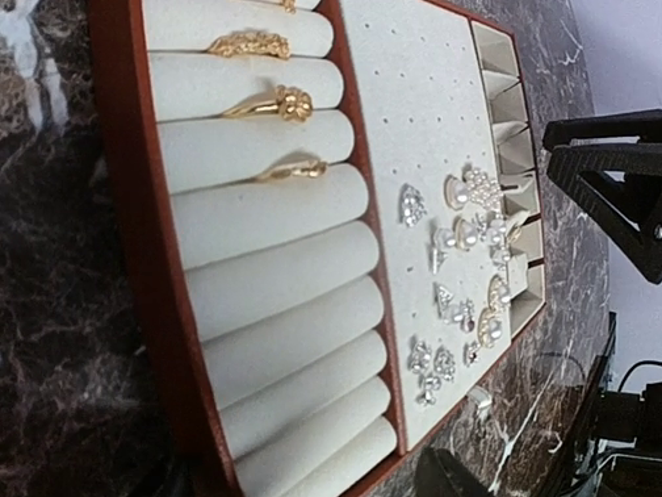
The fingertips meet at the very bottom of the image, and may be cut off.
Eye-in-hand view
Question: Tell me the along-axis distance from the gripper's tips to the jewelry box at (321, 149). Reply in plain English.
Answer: Depth-wise, along the approach, the jewelry box at (321, 149) lies in front of the fingers by 4.4cm.

